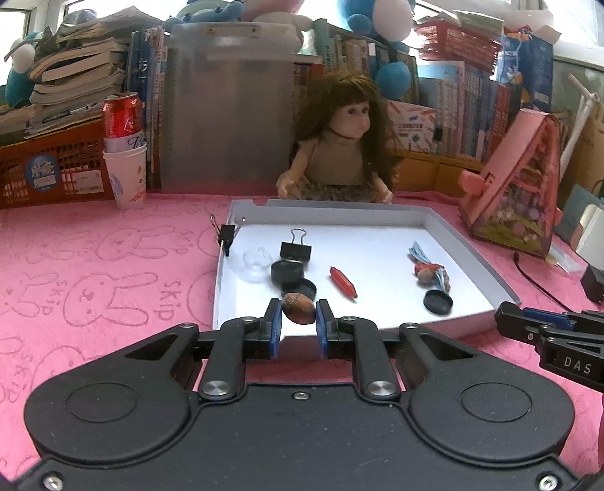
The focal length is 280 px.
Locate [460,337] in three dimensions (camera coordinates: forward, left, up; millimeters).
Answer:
(230, -155, -97)

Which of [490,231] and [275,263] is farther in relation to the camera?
[490,231]

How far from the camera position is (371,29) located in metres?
0.440

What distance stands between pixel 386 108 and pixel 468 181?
0.205 meters

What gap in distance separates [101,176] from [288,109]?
36.1 centimetres

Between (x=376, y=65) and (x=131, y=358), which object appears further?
(x=376, y=65)

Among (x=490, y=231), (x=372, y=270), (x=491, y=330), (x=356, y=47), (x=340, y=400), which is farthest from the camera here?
(x=356, y=47)

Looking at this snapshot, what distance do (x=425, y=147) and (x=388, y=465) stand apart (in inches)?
23.55

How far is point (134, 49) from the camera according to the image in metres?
0.333

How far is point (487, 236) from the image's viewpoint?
0.410 m

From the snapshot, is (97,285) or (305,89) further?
(305,89)

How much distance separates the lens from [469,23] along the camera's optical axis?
1.262 ft

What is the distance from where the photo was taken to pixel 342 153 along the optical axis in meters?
0.427

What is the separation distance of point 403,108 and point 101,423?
1.924ft

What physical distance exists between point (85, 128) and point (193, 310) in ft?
1.282

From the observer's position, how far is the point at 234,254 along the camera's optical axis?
31.0 centimetres

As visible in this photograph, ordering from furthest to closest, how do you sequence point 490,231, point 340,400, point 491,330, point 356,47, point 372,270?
1. point 356,47
2. point 490,231
3. point 372,270
4. point 491,330
5. point 340,400

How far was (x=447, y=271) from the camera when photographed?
327 millimetres

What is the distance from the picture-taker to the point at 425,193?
1.820ft

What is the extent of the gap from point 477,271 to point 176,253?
369 mm

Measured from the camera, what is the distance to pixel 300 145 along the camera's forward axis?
17.07 inches

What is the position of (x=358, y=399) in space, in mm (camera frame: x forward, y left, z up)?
(56, -13, -37)

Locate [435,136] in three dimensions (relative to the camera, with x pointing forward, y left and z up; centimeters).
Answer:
(52.5, -28.8, 21.5)
